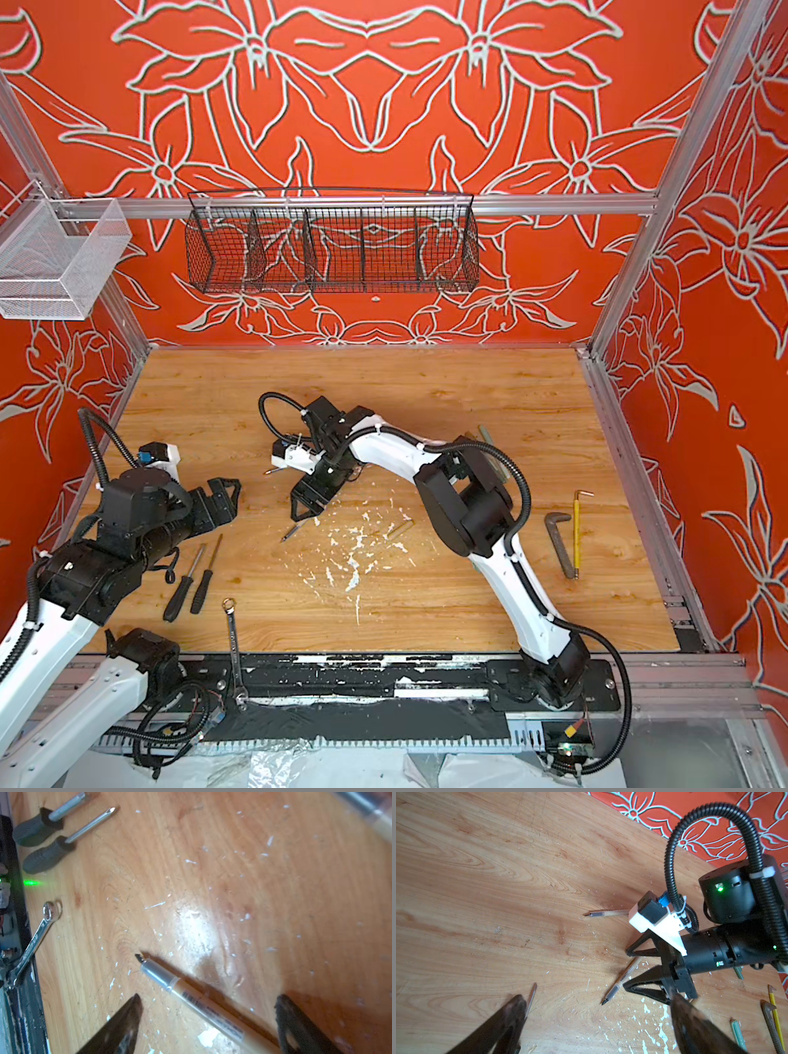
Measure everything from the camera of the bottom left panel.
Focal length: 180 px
Q1. I need the approach-axis distance from the fingertips to the beige pen at (201, 1005).
A1. approximately 0.9 centimetres

Q2. To point the jaws dead-on at the beige pen at (201, 1005), how much should they move horizontally and vertically in the gripper's frame?
A2. left: 0.3 centimetres / down: 1.4 centimetres

Q3. From the wrist camera view, is the silver wrench at (32, 943) on the gripper's left side?
A3. yes

